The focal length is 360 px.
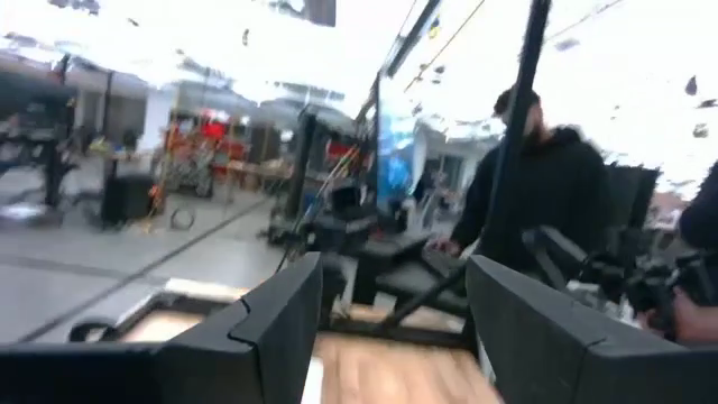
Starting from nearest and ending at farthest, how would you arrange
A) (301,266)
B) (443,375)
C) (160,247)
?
(301,266)
(443,375)
(160,247)

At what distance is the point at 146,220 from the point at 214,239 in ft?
1.647

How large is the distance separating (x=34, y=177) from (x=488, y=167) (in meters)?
2.712

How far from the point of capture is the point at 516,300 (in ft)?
0.256

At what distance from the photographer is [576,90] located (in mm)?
2935

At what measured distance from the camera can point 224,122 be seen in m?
3.042

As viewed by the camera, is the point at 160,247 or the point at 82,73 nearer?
the point at 160,247

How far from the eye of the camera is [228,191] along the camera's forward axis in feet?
9.988

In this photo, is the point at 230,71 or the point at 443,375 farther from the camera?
the point at 230,71

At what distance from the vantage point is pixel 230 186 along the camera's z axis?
3.058 metres

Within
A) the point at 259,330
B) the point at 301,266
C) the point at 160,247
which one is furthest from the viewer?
the point at 160,247

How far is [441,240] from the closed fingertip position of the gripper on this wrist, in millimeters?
1132

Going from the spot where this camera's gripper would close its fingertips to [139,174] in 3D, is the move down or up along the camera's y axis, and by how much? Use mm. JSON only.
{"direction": "up", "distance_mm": 213}

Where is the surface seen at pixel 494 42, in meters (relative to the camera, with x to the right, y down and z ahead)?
(0.878, -1.085, 2.397)

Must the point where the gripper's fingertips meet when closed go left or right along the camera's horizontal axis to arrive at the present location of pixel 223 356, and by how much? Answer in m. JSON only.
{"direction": "left", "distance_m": 0.029}

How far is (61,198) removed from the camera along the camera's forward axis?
7.169 ft

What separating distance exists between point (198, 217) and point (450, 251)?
198.8 cm

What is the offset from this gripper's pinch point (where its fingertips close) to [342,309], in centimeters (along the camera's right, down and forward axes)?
(-5.1, 20.0, 65.9)

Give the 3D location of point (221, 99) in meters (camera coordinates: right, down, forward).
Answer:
(-1.177, -0.889, 3.033)

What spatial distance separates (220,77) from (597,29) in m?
2.940

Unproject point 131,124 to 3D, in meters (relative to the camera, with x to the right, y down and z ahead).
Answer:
(-1.794, -0.635, 2.807)

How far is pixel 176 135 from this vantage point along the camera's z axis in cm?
291.3

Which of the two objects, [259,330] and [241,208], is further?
[241,208]

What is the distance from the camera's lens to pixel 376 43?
2.585 meters

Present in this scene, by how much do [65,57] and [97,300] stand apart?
210.6cm

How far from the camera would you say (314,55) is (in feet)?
9.222

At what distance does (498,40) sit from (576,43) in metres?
0.822
